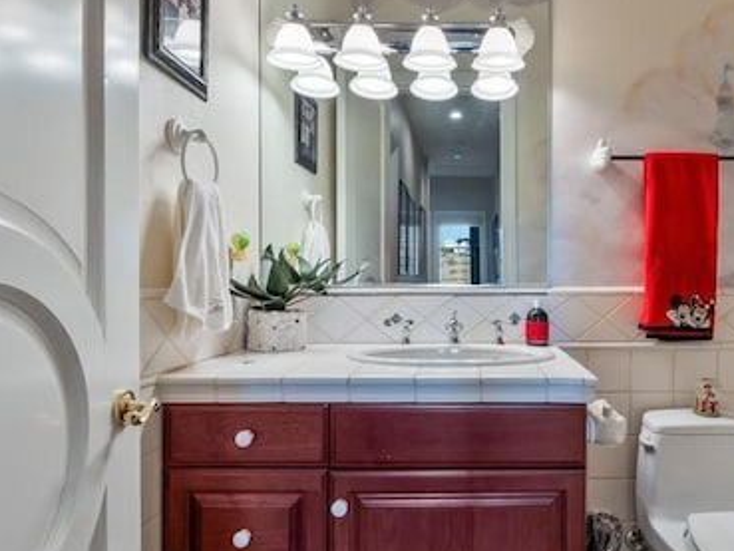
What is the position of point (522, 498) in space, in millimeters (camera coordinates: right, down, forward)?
(351, 499, 1149)

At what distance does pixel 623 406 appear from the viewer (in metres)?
1.68

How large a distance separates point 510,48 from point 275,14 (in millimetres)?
817

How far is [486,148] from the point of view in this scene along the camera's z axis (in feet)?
5.99

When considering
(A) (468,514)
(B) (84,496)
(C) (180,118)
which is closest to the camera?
(B) (84,496)

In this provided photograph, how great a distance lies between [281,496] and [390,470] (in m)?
0.25

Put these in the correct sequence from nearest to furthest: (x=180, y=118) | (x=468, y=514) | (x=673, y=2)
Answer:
(x=468, y=514)
(x=180, y=118)
(x=673, y=2)

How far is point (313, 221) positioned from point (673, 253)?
1.21 m

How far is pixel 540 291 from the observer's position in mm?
1767

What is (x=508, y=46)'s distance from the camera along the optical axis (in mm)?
1729

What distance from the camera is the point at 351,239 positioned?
191 cm

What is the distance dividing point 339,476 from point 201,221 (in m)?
0.68

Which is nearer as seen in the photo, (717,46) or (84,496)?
(84,496)

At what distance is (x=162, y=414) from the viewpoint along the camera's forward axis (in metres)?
1.31

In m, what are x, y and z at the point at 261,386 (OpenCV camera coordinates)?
(-0.22, 0.25, 1.28)

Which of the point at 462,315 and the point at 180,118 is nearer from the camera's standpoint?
the point at 180,118

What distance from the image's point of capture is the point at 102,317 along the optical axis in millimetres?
811

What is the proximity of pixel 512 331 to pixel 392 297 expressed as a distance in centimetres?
43

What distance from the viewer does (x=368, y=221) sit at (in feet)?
6.24

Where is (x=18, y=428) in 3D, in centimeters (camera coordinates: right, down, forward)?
(-36, 16, 66)

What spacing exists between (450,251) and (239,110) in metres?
0.80

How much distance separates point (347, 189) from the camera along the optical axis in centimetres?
192

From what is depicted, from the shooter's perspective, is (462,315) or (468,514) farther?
(462,315)
